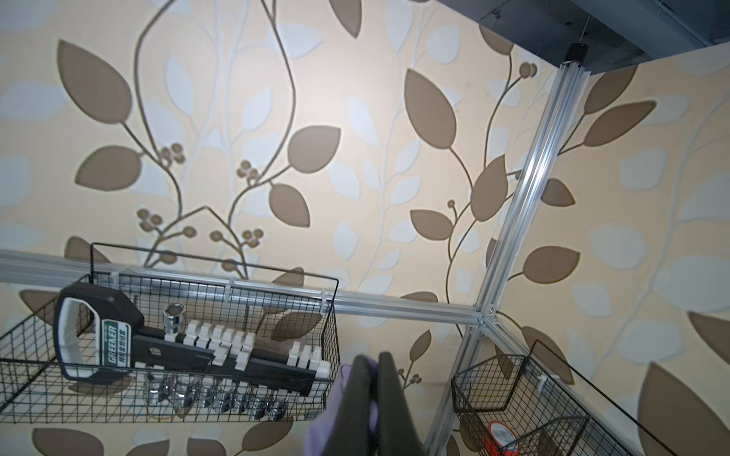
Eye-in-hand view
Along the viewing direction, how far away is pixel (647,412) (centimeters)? Close to 34.1 cm.
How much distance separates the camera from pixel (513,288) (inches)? Approximately 22.5 in.
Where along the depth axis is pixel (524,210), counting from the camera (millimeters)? Its depth is about 555 mm.
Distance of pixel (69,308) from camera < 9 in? no
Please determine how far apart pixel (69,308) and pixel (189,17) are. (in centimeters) About 37.5 cm, straight-line.
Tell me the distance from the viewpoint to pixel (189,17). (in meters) I'd estimate 0.356 m.
